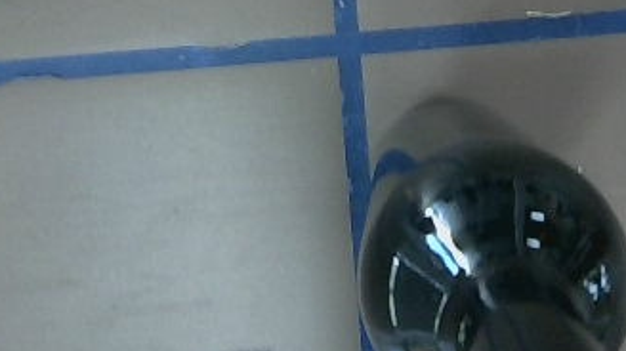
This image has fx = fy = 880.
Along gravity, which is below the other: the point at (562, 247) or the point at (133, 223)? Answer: the point at (133, 223)
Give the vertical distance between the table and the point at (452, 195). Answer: 6.0 inches
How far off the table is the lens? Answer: 14.8 inches
